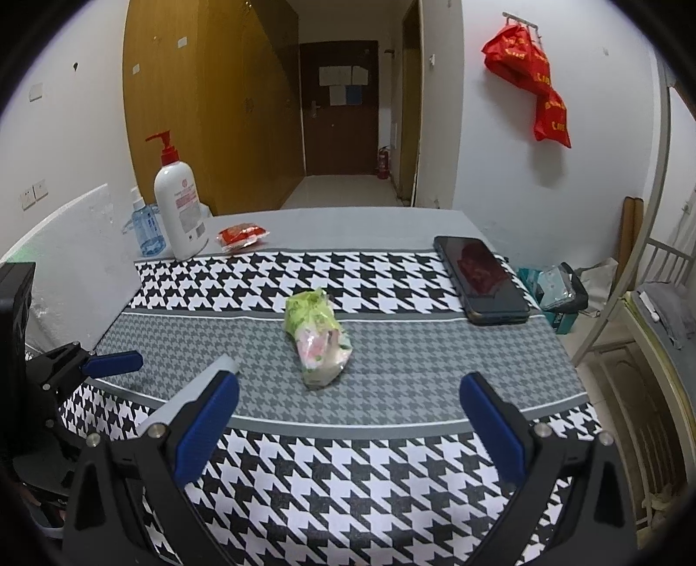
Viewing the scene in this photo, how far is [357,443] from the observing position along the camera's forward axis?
15.8 centimetres

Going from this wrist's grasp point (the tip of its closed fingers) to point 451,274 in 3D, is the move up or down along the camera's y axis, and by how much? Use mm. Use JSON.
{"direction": "up", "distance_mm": 61}

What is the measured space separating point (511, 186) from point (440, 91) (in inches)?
26.17

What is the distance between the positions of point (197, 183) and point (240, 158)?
1.522ft

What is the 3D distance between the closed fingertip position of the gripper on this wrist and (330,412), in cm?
6.8

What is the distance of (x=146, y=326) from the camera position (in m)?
0.243

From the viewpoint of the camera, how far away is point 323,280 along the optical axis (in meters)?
0.299

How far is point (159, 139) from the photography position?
103.4cm

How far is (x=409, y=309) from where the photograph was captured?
0.260m

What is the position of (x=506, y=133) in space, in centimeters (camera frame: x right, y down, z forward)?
(73.5, -75.7, 90.7)

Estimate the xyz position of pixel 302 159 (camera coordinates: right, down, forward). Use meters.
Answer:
(-0.638, -1.894, 3.323)

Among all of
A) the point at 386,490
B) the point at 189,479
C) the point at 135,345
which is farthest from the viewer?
the point at 135,345

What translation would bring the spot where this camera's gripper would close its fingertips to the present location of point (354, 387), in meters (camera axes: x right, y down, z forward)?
(0.004, 0.032, 0.064)

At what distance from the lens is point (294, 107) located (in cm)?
265.5

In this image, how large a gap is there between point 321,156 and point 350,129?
56.9 centimetres

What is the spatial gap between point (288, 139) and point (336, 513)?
10.559 feet

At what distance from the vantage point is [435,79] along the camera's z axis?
1120mm

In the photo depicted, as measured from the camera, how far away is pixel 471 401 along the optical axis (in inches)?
3.74

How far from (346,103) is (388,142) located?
0.803 meters

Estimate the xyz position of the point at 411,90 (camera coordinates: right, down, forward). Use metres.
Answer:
(0.598, -1.943, 1.922)

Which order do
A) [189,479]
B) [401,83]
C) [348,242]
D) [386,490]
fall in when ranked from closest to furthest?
[189,479]
[386,490]
[348,242]
[401,83]

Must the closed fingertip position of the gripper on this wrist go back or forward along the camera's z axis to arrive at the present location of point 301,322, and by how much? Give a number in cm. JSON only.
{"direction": "forward", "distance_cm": 6.8}

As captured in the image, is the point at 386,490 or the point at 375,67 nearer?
the point at 386,490

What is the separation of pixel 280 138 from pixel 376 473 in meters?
2.885

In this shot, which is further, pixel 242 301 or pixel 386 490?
pixel 242 301

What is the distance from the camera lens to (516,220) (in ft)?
3.875

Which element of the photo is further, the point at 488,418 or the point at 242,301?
the point at 242,301
